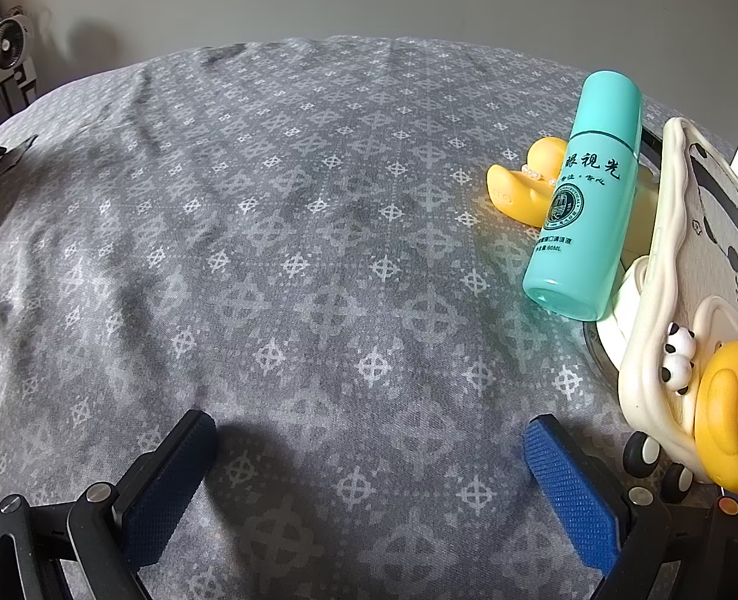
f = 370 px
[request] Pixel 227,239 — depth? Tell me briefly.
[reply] The distance between the lens and pixel 227,239 is 172 mm.
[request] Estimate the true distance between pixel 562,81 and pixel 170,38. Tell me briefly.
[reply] The Euclidean distance from pixel 562,81 to pixel 170,38 measures 1266 mm.
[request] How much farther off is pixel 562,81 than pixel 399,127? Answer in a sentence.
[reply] Behind pixel 399,127, at a greater camera distance, sits pixel 562,81, by 90 mm.
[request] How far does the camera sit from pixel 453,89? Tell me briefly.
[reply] The camera's distance to pixel 453,89 comes out to 273 mm.
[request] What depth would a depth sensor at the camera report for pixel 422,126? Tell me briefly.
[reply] The range from the camera to pixel 422,126 is 231 mm.
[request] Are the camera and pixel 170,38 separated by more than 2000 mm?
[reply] no
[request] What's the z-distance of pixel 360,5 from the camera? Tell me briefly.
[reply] Along the camera's viewing axis, pixel 360,5 is 796 mm out.
